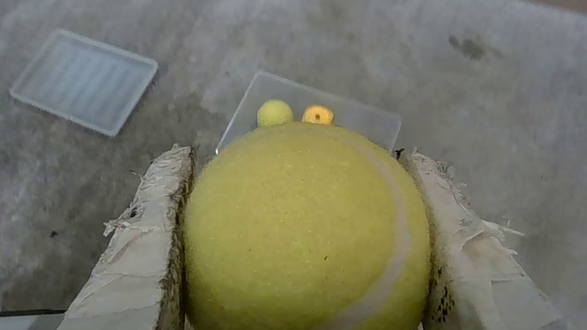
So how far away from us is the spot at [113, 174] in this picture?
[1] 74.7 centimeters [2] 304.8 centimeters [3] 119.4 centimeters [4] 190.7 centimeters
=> [1]
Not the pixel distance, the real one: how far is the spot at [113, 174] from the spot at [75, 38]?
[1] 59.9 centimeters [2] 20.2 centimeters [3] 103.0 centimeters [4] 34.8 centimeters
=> [4]
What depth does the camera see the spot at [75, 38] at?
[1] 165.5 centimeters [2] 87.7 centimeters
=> [2]
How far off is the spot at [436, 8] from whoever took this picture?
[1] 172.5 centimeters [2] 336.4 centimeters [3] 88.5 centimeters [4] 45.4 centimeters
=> [3]
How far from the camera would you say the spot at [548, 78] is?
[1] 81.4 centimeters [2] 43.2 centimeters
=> [1]
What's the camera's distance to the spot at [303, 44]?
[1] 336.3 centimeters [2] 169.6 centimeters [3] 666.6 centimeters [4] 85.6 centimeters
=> [4]
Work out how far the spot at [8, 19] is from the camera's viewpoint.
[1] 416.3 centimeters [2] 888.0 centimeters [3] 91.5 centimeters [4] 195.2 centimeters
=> [3]
